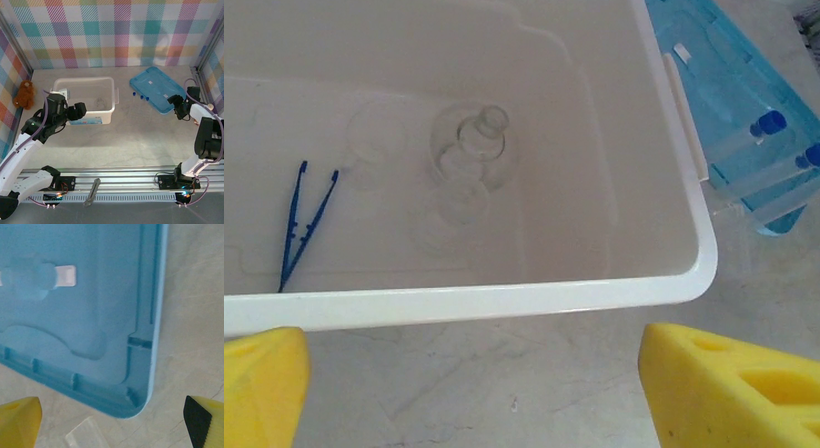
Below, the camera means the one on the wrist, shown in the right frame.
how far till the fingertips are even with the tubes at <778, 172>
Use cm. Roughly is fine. The tubes at <778, 172>: 24 cm.
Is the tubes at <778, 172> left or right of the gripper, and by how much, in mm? Probably 247 mm to the right.
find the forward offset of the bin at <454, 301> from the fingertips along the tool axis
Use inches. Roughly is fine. Something like 3 in.
